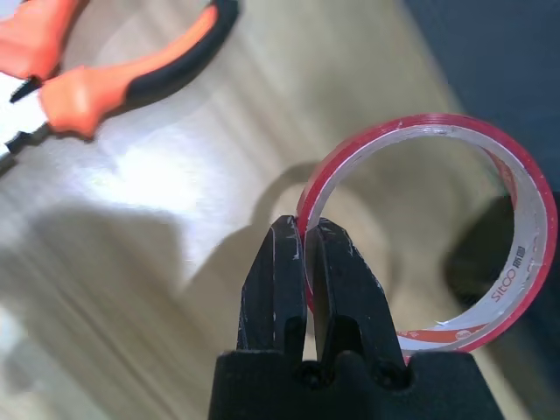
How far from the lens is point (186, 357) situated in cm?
13.6

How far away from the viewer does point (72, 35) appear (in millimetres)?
133

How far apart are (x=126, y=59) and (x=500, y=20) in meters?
0.173

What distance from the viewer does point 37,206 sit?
0.122 metres

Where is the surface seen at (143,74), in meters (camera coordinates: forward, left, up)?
(0.137, 0.052, 0.053)

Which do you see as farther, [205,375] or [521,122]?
[521,122]

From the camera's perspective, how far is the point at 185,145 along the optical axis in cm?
14.6

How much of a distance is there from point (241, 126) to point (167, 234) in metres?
0.057

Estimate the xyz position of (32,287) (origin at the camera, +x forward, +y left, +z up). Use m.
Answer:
(0.119, 0.084, -0.027)

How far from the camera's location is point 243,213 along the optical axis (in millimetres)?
151

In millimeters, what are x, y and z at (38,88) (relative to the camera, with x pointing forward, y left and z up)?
(124, 85, 43)

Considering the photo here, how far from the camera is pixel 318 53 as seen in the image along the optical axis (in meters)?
0.174

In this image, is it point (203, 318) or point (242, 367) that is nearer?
point (242, 367)

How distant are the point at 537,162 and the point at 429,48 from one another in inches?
3.46

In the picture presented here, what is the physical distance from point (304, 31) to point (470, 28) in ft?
0.280

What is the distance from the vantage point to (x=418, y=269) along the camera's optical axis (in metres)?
0.184

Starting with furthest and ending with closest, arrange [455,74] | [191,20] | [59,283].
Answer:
[455,74]
[191,20]
[59,283]

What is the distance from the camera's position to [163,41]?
0.147 meters

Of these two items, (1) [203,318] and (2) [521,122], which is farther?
(2) [521,122]

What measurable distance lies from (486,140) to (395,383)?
9.2 centimetres

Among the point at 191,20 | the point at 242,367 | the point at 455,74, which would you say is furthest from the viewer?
the point at 455,74

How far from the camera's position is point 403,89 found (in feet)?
0.635

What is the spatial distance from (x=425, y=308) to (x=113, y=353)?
0.493 ft
